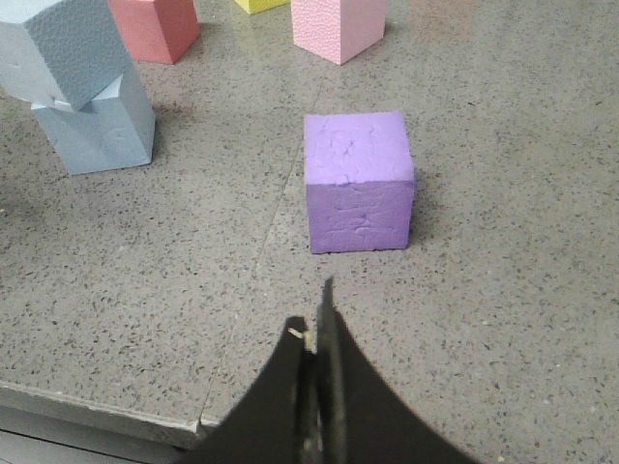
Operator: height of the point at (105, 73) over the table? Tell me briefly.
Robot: Its height is 68 millimetres.
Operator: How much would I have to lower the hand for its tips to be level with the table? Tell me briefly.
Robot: The drop is 123 millimetres.
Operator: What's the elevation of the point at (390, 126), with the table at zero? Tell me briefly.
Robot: Its height is 59 millimetres.
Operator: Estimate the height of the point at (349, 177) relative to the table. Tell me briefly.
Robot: Its height is 59 millimetres.
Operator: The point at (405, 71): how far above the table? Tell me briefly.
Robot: Its height is 0 millimetres.
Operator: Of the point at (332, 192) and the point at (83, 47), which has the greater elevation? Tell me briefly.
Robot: The point at (83, 47) is higher.
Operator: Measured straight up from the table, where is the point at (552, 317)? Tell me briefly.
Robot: Its height is 0 millimetres.
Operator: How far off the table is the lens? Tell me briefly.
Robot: It's 232 millimetres up.
